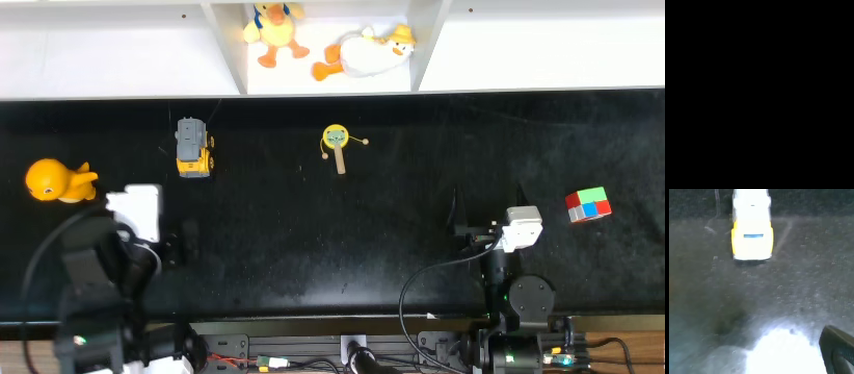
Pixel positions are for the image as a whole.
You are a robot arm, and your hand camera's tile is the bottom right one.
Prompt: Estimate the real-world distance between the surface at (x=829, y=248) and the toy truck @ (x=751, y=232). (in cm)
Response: 15.0 centimetres

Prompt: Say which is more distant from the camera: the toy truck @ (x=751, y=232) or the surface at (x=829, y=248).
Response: the surface at (x=829, y=248)

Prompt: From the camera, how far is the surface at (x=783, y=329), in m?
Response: 0.260 metres

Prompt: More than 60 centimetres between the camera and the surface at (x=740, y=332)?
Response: nope

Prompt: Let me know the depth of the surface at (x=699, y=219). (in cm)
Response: 28.4 centimetres

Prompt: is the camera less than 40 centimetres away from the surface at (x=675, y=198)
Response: yep

